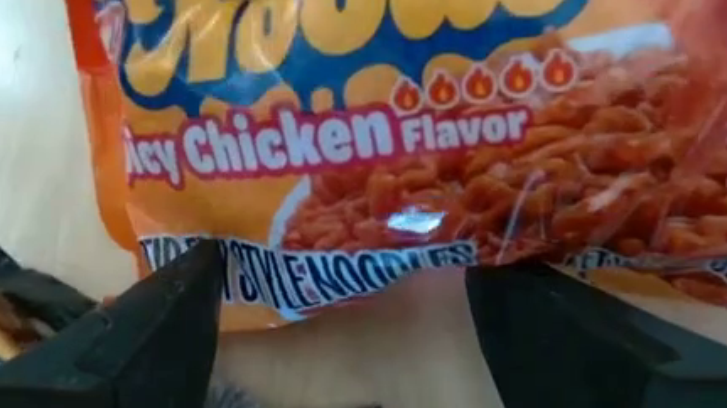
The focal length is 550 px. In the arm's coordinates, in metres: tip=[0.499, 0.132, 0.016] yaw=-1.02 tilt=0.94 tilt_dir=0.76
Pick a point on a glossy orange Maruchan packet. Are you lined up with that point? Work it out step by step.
Glossy orange Maruchan packet: at (516, 80)
Where the gripper would land if lowered vertically: (343, 271)
Error right in the image ≈ 0.032 m
Error up in the image ≈ 0.008 m
Image right, in the arm's axes = (cos(yaw), sin(yaw)) = (cos(-1.02), sin(-1.02)) = (0.523, -0.852)
Image up, in the arm's axes = (-sin(yaw), cos(yaw)) = (0.852, 0.523)
Move = error right * image right + error up * image up = 0.032 * (0.523, -0.852) + 0.008 * (0.852, 0.523) = (0.024, -0.023) m
Target = tip + move = (0.499, 0.132) + (0.024, -0.023) = (0.523, 0.109) m
Length of the move = sqrt(0.024^2 + (-0.023)^2) = 0.033 m
Lined up (within 0.02 m)? 0.033 >= 0.02, so no
